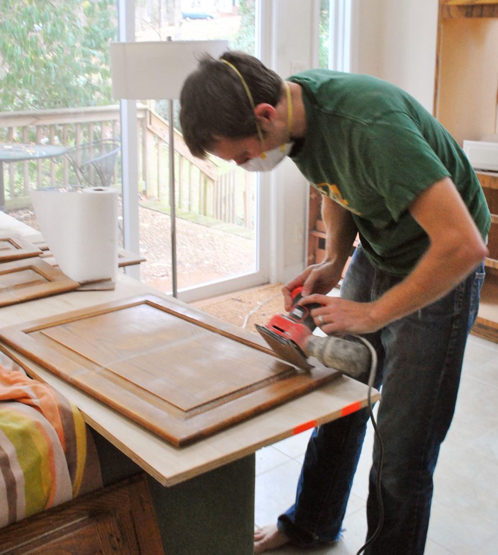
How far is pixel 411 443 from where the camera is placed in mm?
1411

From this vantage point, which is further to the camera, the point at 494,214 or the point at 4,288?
the point at 494,214

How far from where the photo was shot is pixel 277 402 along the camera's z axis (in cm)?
113

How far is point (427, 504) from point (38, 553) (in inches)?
32.6

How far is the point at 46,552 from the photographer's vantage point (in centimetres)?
108

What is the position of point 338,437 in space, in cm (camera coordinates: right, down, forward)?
(23, 40, 168)

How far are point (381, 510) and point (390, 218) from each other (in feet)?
2.10

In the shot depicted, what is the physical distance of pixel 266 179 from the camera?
3.97 meters

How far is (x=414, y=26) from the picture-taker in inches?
149

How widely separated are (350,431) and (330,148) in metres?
0.76

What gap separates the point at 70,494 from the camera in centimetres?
110

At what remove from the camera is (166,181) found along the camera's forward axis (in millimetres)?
3598

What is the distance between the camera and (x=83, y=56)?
3.15 m

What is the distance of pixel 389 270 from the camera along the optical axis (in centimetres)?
145

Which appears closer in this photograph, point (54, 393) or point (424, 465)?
point (54, 393)

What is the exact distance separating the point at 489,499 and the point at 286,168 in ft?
7.82

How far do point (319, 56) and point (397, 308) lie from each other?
3.08 metres

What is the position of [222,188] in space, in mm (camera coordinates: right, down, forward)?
(-154, -521, 3883)

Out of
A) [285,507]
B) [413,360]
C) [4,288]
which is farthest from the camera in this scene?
[285,507]

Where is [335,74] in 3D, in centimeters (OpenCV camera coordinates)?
(17, -40, 132)

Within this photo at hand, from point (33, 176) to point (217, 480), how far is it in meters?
2.26

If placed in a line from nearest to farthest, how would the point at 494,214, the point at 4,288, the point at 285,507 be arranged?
the point at 4,288 < the point at 285,507 < the point at 494,214

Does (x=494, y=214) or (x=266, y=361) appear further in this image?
(x=494, y=214)
